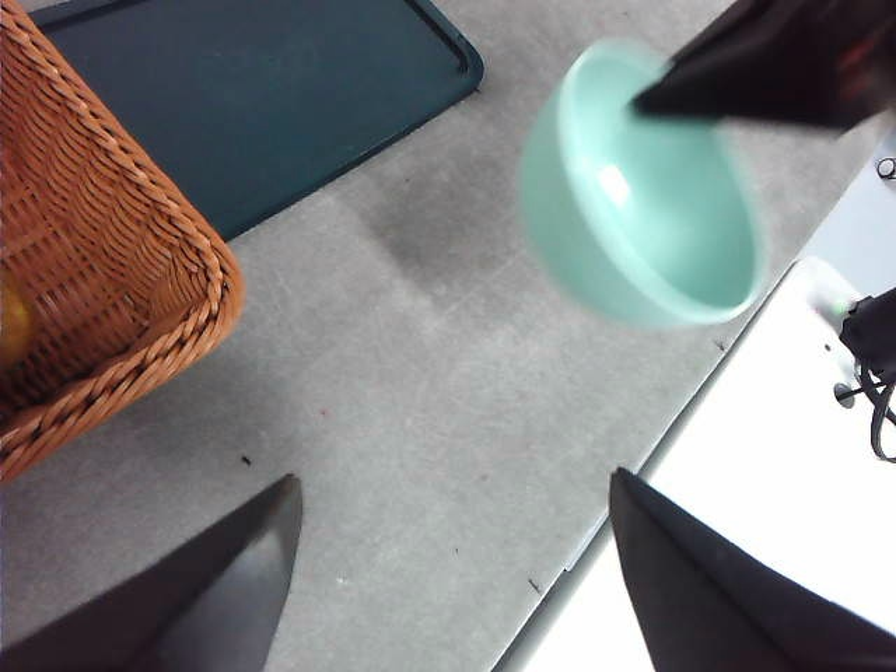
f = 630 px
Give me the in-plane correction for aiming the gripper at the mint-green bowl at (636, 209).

Right 0.088 m, then up 0.019 m.

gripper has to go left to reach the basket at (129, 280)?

Yep.

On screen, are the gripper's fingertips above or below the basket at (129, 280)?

Below.

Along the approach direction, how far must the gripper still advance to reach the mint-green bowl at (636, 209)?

0.218 m.

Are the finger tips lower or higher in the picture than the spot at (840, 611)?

Higher.

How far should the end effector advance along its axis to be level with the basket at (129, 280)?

0.182 m.

